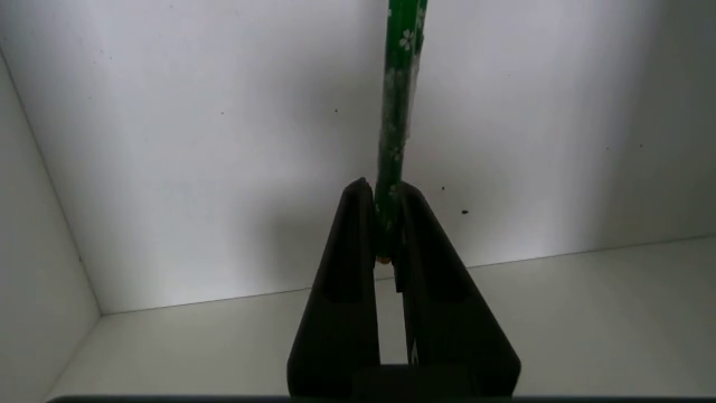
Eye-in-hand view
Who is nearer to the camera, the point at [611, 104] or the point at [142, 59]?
The point at [142, 59] is closer to the camera.
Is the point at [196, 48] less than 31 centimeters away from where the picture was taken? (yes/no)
yes
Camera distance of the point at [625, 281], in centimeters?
Maybe 18.1 centimeters.
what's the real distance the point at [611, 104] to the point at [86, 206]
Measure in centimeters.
The distance is about 23.4 centimeters.
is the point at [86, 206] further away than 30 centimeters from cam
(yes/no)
no
